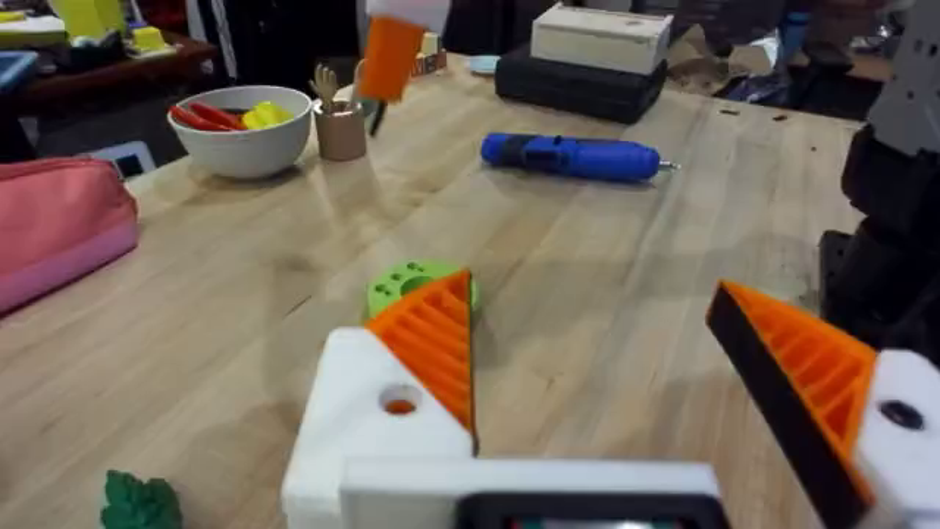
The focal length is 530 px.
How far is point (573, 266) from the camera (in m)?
0.488
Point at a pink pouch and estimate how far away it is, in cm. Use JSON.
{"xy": [66, 200], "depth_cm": 45.2}
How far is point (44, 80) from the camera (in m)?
1.223
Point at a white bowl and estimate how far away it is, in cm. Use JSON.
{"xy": [246, 155], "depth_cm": 56.6}
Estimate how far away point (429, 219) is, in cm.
55.1
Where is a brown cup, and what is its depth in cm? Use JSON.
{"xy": [341, 125], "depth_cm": 63.3}
